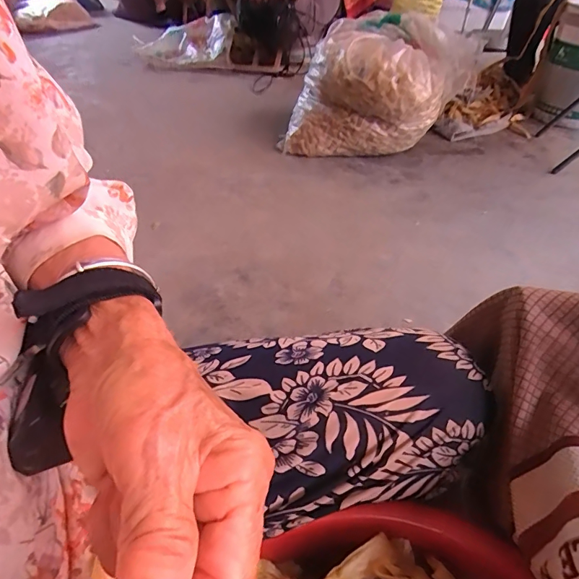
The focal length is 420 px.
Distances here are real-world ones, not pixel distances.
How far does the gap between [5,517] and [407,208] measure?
105.7cm

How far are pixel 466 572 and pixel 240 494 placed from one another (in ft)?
0.730

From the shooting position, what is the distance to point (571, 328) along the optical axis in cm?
26.2

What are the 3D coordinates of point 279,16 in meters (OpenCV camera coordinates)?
(-0.044, -1.264, 1.941)

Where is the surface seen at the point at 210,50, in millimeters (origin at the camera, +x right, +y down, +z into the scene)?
(-418, -1271, 2236)

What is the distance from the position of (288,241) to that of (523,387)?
833mm

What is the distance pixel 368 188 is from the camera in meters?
1.188

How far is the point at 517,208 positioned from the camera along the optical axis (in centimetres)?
112.4

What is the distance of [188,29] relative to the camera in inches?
94.73

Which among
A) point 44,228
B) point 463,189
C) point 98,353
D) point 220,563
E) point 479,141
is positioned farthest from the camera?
point 479,141

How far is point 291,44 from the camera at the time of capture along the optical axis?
6.546ft

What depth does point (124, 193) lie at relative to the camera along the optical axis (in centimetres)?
29.1

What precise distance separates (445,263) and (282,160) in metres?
0.659

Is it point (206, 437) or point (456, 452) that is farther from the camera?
point (456, 452)

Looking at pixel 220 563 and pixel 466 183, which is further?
pixel 466 183

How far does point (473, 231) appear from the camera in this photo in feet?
3.460

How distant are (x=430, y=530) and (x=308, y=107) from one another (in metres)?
1.331

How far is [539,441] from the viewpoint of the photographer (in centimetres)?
23.7

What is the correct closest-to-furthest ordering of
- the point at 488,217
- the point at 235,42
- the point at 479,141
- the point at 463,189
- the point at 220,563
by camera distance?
1. the point at 220,563
2. the point at 488,217
3. the point at 463,189
4. the point at 479,141
5. the point at 235,42

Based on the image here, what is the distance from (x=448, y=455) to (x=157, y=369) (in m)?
0.200

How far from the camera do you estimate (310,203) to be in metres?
1.141

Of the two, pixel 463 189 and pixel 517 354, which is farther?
pixel 463 189

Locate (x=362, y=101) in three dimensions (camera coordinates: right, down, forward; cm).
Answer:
(21.6, -55.8, 123.6)
